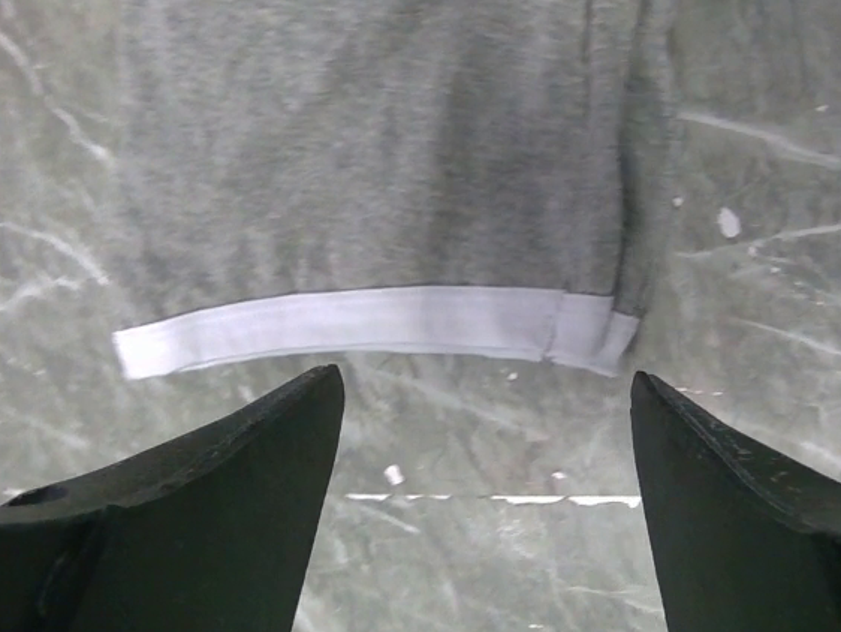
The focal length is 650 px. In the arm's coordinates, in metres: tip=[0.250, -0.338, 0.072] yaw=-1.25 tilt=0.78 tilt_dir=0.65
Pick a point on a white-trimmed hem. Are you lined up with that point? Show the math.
White-trimmed hem: pixel (524, 324)
Going straight down, the gripper lands at: (530, 351)
Offset right in the picture ~ -0.003 m
Offset up in the picture ~ 0.007 m
Picture right, in the arm's axes = (cos(yaw), sin(yaw)) = (cos(-1.25), sin(-1.25)) = (0.315, -0.949)
Picture up, in the arm's axes = (-sin(yaw), cos(yaw)) = (0.949, 0.315)
Move = offset right * picture right + offset up * picture up = -0.003 * (0.315, -0.949) + 0.007 * (0.949, 0.315) = (0.006, 0.005) m
Target = tip + move = (0.250, -0.338) + (0.006, 0.005) = (0.256, -0.333) m
Length of the move = sqrt(0.006**2 + 0.005**2) = 0.008 m
Lined up (within 0.02 m)? 0.008 < 0.02, so yes
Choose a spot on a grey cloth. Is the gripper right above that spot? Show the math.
Grey cloth: pixel (400, 99)
Going straight down, the gripper lands at: (530, 351)
Offset right in the picture ~ -0.049 m
Offset up in the picture ~ 0.074 m
Picture right, in the arm's axes = (cos(yaw), sin(yaw)) = (cos(-1.25), sin(-1.25)) = (0.315, -0.949)
Picture up, in the arm's axes = (-sin(yaw), cos(yaw)) = (0.949, 0.315)
Move = offset right * picture right + offset up * picture up = -0.049 * (0.315, -0.949) + 0.074 * (0.949, 0.315) = (0.055, 0.070) m
Target = tip + move = (0.250, -0.338) + (0.055, 0.070) = (0.305, -0.268) m
Length of the move = sqrt(0.055**2 + 0.070**2) = 0.089 m
Lined up (within 0.02 m)? 0.089 >= 0.02, so no
